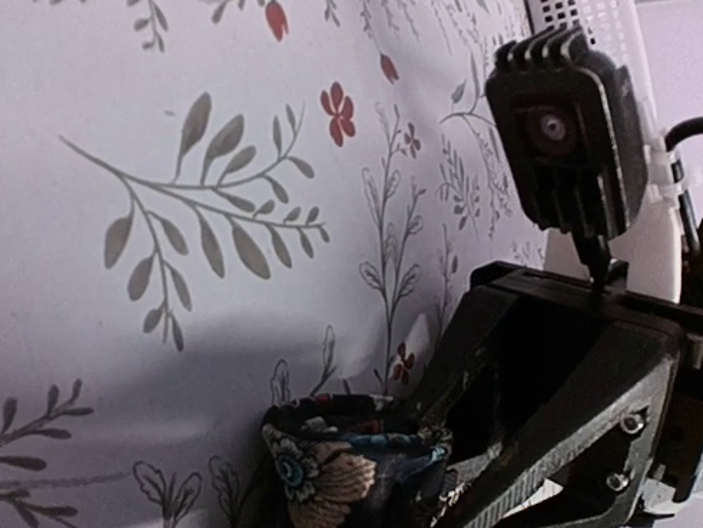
distance camera pixel (138, 146)
It's 0.074 m away.
In this photo, does pixel (218, 338) lie less than 0.2 m from the point the shot was taken from?
yep
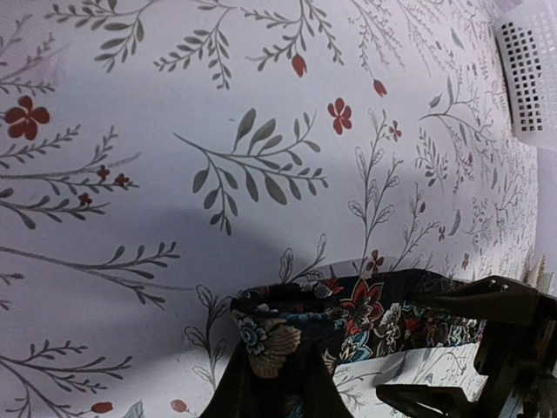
distance camera pixel (171, 74)
It's 0.091 m away.
In this photo, does pixel (39, 246) lie less than 0.06 m from the point the shot was taken from?
nope
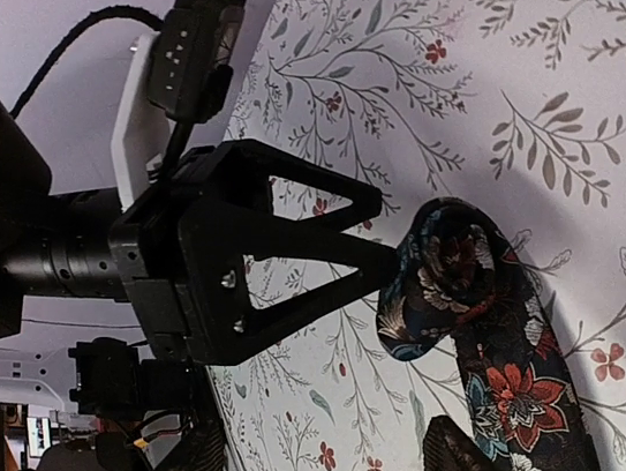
distance camera pixel (21, 454)
It's 2.467 m away.
In this photo, does pixel (512, 386) lie less than 0.079 m from the point the shot was taken from?
nope
